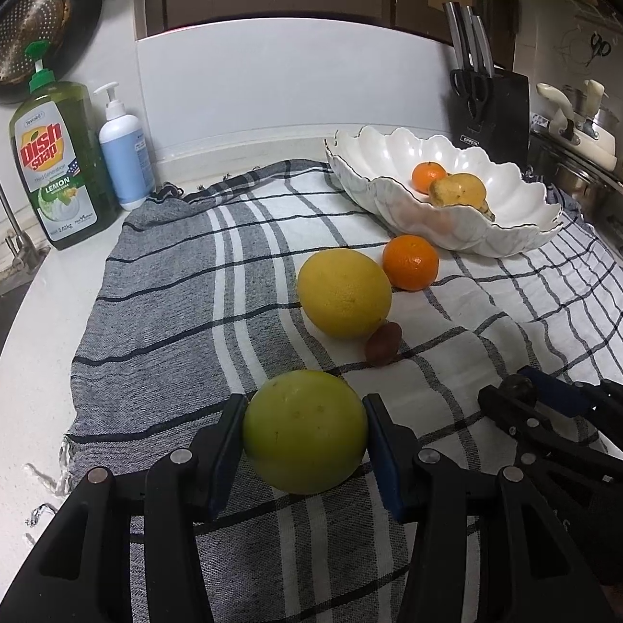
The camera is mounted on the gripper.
How far should the jaws open to grab the large yellow citrus at (343, 288)? No need to be exact. Reply in plain English.
It measures about 0.06 metres.
Estimate the distance from the camera to the checked grey-and-white cloth at (197, 317). No need to be exact. Reply in plain English.
It's 0.21 metres away.
